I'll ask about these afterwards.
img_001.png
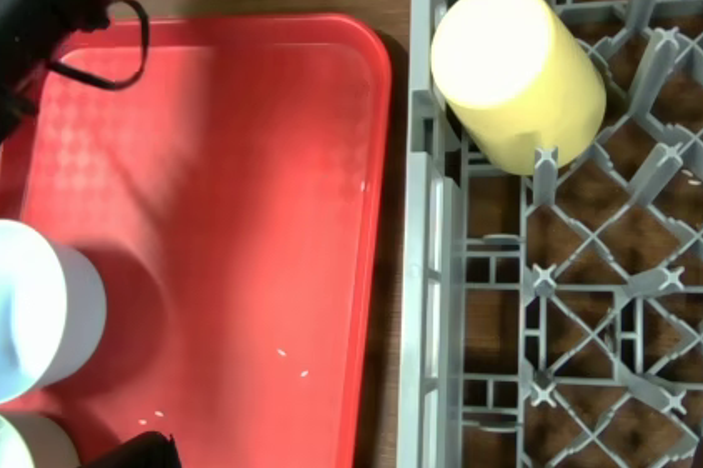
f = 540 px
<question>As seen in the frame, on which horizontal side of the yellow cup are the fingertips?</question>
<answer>left</answer>
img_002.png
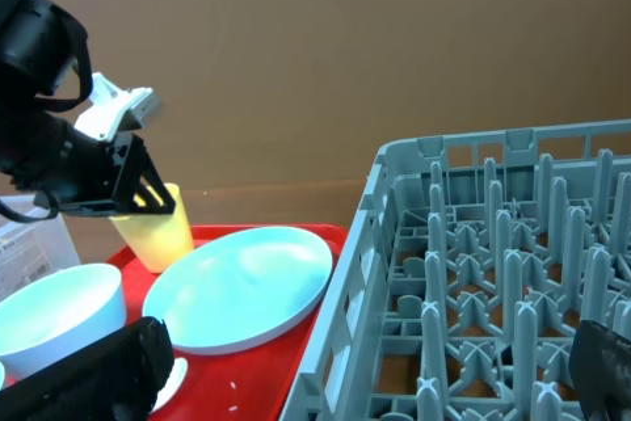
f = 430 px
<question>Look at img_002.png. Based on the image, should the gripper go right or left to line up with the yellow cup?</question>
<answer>left</answer>
